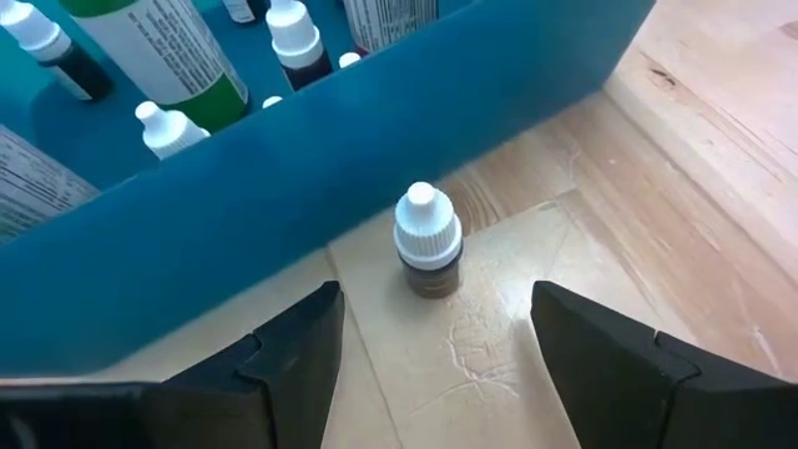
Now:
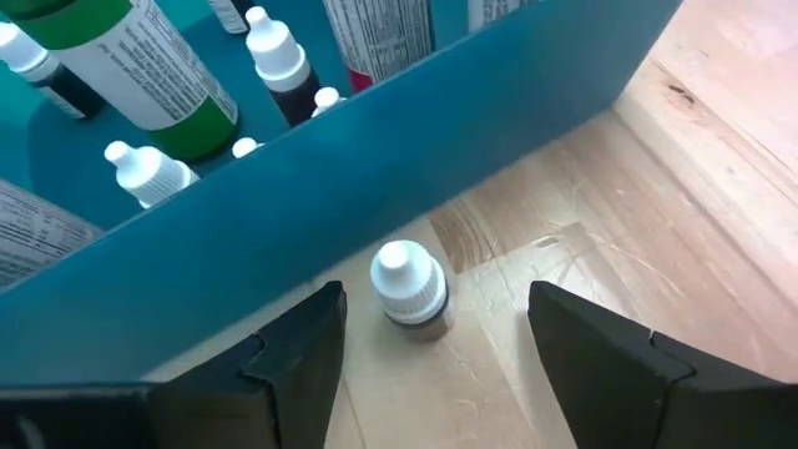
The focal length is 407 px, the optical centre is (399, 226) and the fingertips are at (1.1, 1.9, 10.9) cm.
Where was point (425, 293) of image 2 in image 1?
[446, 236]
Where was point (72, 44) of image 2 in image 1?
[103, 11]
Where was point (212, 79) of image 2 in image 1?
[226, 60]
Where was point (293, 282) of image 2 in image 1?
[307, 248]
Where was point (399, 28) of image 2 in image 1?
[411, 6]
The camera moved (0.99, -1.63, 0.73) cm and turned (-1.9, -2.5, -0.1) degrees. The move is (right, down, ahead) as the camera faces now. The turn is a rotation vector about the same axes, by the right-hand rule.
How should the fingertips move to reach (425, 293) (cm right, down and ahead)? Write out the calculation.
Match in image 1: (446, 236)
Lens distortion: small
With the camera's turn undone = (446, 236) rotated by (1.9, 2.5, 0.1) degrees = (464, 223)
Shift in y = 223 - 293 = -70 px
Pixels from centre = 223 - 226 = -3 px
Depth = (focal length * move down - pixels from centre * move ahead) / shift = (407 * (-1.63) - (-3) * 0.73) / (-70) = (-663.41 - (-2.19)) / (-70) = -661.22 / (-70) = 9.4 cm
Right of the camera = (x - centre x) * depth / focal length = (425 - 399) * 9.4 / 407 = 0.6 cm
Down from the camera = (y - centre y) * depth / focal length = (293 - 226) * 9.4 / 407 = 1.5 cm
Offset = (right, down, depth) - fingertips = (0.6, 1.5, 9.4) - (1.1, 1.9, 10.9) = (-0.5, -0.4, -1.5) cm
Would the fingertips close on that exact spot? yes
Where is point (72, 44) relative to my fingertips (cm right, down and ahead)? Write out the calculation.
Match in image 1: (103, 11)
Lens distortion: small
With the camera's turn undone = (103, 11) rotated by (1.9, 2.5, 0.1) degrees = (125, 0)
Shift in x = 125 - 72 = 53 px
Pixels from centre = 125 - 399 = -274 px
Depth = (focal length * move right - pixels from centre * move ahead) / shift = (407 * 0.99 - (-274) * 0.73) / 53 = (402.93 - (-200.02)) / 53 = 602.95 / 53 = 11.4 cm
Right of the camera: about -9.3 cm
Down from the camera: about -5.2 cm
Offset = (right, down, depth) - fingertips = (-9.3, -5.2, 11.4) - (1.1, 1.9, 10.9) = (-10.4, -7.1, 0.5) cm
Would the fingertips close on that exact spot? no
